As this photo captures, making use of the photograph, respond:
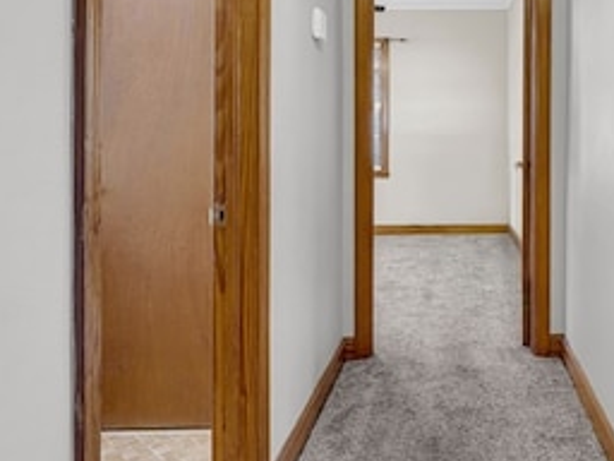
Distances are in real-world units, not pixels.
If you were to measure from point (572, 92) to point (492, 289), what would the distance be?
1.99 m

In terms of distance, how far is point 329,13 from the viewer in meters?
2.89

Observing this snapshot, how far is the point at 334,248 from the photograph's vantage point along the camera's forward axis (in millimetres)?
3096

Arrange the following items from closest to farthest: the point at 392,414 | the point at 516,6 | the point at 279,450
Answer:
1. the point at 279,450
2. the point at 392,414
3. the point at 516,6

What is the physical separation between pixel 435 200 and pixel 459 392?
4.27 meters

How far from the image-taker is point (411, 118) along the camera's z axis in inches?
273

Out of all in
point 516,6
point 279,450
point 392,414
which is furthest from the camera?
point 516,6

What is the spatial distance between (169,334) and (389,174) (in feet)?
15.0

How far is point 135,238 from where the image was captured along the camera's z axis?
2.70 m

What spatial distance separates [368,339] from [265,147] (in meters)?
1.65

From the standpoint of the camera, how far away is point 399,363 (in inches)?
129

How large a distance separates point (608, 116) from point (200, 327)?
1654 mm

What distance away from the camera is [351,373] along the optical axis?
3211 millimetres

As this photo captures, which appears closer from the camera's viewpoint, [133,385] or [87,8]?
[87,8]

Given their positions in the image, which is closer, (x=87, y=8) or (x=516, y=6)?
(x=87, y=8)

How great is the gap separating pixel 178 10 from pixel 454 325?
2.26 m

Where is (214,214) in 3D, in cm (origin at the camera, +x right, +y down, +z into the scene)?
(-23, -5, 196)

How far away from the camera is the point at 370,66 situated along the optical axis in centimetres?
323

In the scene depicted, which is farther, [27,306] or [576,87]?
[576,87]

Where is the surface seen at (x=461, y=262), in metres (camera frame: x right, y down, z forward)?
(1.28, 0.27, 5.50)

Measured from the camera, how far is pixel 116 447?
8.89ft

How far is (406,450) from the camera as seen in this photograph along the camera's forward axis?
2.41m

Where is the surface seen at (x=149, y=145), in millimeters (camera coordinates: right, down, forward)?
(-535, -323, 2639)
